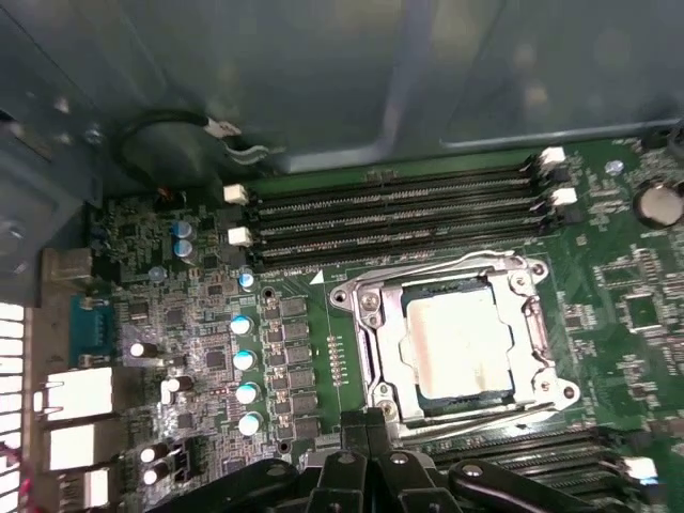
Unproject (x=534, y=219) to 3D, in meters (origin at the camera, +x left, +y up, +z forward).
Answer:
(-0.094, 0.020, 0.203)

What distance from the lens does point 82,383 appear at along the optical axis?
0.15m

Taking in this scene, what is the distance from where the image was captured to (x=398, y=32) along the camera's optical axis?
129 millimetres

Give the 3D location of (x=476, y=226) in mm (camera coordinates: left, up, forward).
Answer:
(-65, 17, 203)

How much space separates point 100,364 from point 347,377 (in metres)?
0.11

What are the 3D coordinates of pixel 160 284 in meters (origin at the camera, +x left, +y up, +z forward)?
(0.082, -0.011, 0.193)

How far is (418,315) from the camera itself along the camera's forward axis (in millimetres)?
185

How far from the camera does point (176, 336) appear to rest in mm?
188

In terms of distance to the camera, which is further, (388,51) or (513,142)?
(513,142)

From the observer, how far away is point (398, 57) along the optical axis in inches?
5.54

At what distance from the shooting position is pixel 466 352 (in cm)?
18.2

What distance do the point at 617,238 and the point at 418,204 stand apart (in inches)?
3.88

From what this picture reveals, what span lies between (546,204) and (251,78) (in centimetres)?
14.0

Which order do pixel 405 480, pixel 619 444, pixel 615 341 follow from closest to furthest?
pixel 405 480 < pixel 619 444 < pixel 615 341

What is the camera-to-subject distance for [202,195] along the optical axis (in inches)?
8.04

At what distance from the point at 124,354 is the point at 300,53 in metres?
0.14

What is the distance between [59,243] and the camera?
17.4 centimetres

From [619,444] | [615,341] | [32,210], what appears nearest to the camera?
[32,210]

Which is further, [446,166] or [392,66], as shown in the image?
[446,166]

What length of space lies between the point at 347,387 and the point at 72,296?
4.91 inches

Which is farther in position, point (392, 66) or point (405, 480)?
point (392, 66)

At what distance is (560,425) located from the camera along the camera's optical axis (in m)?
0.18

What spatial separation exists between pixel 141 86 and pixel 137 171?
0.141 ft
